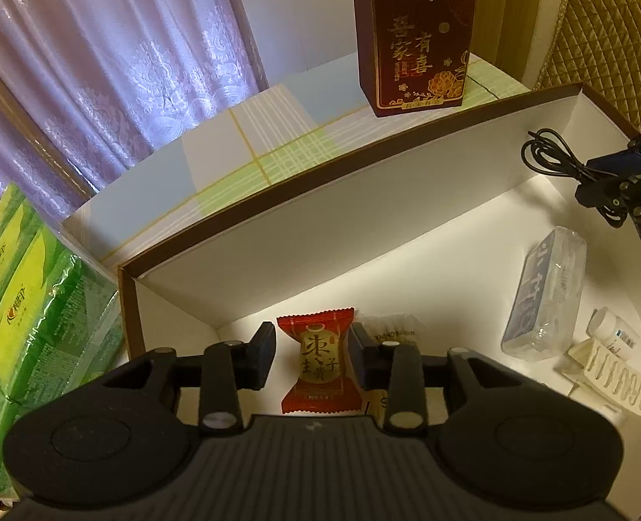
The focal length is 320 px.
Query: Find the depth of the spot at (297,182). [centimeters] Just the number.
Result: 14.1
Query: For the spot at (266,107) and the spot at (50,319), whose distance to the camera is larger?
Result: spot at (266,107)
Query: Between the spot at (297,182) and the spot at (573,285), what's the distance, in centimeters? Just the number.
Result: 18.1
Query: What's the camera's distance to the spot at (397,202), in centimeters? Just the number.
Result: 18.5
